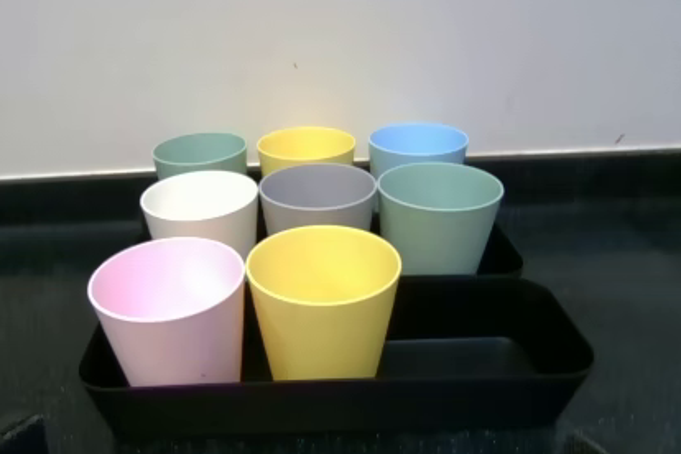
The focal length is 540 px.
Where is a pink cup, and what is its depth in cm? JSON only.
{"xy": [165, 288], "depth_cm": 29.0}
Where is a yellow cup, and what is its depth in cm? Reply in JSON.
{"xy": [323, 268], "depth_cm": 29.9}
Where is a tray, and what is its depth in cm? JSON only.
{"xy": [487, 351], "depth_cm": 33.0}
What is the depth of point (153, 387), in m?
0.261
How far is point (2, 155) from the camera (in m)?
0.488
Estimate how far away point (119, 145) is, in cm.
48.1
